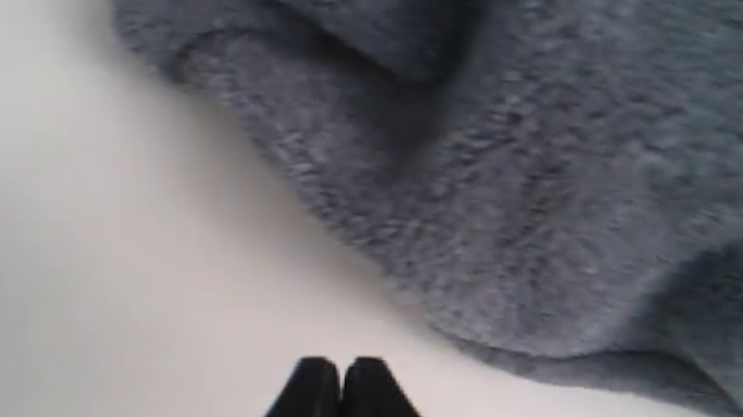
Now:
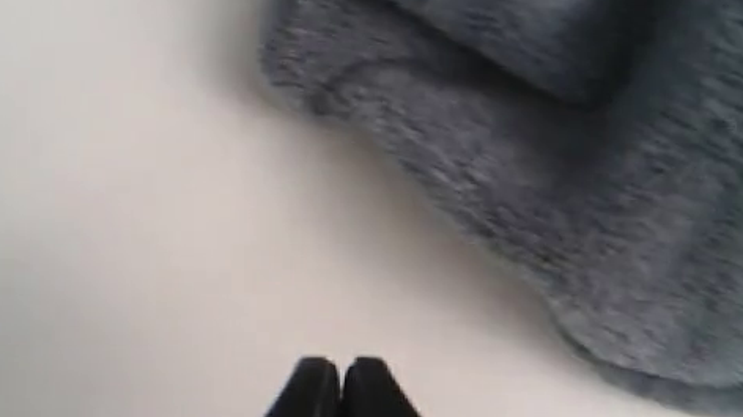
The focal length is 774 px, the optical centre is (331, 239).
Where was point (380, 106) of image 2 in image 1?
[228, 78]
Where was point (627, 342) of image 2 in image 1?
[462, 318]
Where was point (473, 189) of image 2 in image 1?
[310, 170]
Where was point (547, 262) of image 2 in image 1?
[374, 246]
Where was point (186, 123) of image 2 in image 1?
[58, 85]
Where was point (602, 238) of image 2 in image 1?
[422, 225]
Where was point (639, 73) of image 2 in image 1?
[462, 56]
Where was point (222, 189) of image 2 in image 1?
[95, 154]
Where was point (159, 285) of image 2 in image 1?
[33, 250]
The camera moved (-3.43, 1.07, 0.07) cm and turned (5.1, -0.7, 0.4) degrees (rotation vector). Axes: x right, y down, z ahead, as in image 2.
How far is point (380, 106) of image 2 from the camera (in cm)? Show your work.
In image 1: (228, 78)
Lens distortion: small
Without the rotation = (228, 78) rotated by (-5.1, 0.7, -0.4) degrees = (238, 150)
Parallax in x = 238 - 380 = -142 px
Pixels from centre = 238 - 331 = -93 px
Depth = (focal length * move right - pixels from centre * move ahead) / parallax = (774 * (-3.43) - (-93) * 0.07) / (-142) = (-2654.82 - (-6.51)) / (-142) = -2648.31 / (-142) = 18.7 cm
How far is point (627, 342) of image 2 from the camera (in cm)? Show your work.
In image 1: (462, 318)
Lens distortion: small
Without the rotation = (462, 318) rotated by (-5.1, 0.7, -0.4) degrees = (474, 388)
Parallax in x = 474 - 627 = -153 px
Pixels from centre = 474 - 331 = 143 px
Depth = (focal length * move right - pixels from centre * move ahead) / parallax = (774 * (-3.43) - 143 * 0.07) / (-153) = (-2654.82 - 10.01) / (-153) = -2664.83 / (-153) = 17.4 cm
